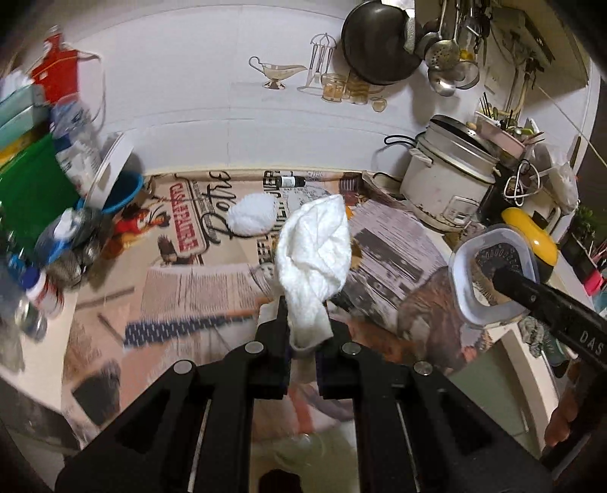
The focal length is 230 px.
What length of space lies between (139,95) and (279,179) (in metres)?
0.422

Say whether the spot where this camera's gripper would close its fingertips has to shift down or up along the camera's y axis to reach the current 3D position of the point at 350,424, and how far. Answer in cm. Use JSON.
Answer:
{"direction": "down", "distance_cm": 19.4}

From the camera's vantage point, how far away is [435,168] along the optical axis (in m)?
0.481

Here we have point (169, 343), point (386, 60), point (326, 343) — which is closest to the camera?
point (326, 343)

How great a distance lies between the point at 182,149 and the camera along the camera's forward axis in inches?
18.79

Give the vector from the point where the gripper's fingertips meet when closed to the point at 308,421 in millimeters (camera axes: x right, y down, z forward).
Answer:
(5, 179, 92)

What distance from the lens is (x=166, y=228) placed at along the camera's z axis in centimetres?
41.1

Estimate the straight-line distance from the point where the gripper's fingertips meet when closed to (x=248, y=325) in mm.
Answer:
208

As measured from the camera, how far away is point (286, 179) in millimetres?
575

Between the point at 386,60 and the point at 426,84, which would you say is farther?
the point at 426,84

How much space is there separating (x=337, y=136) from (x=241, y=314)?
491 mm

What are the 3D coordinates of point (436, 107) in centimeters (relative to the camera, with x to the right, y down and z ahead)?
(40.3, -41.8, 53.7)

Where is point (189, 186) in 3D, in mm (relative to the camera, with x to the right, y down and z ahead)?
(-290, -148, 526)

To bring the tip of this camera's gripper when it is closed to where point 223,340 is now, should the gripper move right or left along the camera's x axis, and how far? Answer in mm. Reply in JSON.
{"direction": "left", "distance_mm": 109}

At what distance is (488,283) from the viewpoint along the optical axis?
419 mm

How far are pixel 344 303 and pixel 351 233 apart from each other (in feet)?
0.601

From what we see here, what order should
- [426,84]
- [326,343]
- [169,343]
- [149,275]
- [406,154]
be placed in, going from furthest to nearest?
[406,154] > [426,84] > [149,275] > [169,343] > [326,343]

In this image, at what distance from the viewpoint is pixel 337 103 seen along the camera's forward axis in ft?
1.627

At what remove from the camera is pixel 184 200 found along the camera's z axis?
486 mm

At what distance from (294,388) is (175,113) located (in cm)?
57.8

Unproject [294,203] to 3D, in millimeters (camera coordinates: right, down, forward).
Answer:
(-23, -97, 543)

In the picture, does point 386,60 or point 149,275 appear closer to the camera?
point 149,275

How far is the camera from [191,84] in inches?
14.83

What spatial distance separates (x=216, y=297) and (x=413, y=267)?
38.4 centimetres

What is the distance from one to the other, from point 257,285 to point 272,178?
31.9 centimetres

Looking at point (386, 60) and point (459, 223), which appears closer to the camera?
point (386, 60)

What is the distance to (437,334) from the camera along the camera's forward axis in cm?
33.6
